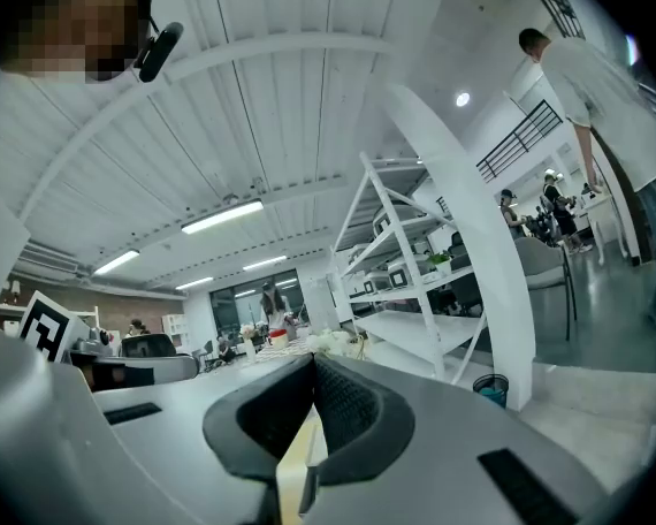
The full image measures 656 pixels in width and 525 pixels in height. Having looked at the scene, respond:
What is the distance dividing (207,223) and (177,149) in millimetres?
1009

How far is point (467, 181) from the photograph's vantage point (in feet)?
2.94

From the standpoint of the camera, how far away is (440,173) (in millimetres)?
1033

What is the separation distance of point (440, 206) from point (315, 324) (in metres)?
6.33

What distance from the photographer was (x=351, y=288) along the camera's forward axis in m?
5.74

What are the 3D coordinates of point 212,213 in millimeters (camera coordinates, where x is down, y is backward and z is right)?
(-647, -1946, -1482)

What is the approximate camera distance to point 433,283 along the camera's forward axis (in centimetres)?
94.5

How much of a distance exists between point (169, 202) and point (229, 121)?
143.6 cm

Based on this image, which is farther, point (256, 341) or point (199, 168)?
point (256, 341)

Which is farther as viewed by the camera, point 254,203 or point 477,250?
point 254,203

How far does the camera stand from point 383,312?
105.27 inches

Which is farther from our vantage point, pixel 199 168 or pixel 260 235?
pixel 260 235

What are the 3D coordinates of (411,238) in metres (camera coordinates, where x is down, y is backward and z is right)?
(-0.227, -1.578, 0.794)

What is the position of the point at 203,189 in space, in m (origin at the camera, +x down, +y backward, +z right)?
(-0.980, -1.883, -1.621)

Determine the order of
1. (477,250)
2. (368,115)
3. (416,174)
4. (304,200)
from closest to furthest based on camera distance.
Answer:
(477,250), (416,174), (368,115), (304,200)

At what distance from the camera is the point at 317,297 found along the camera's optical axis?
5.13m

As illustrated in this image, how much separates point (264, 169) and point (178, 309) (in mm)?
5405

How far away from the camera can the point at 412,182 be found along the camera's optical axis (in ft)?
4.60

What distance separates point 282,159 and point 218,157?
2.509 feet

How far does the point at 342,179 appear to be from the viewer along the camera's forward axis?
2632 mm

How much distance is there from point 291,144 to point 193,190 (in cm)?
139.3

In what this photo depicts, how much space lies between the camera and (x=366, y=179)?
116.0cm

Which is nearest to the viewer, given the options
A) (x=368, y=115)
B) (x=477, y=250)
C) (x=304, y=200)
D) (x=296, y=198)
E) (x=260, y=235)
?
(x=477, y=250)
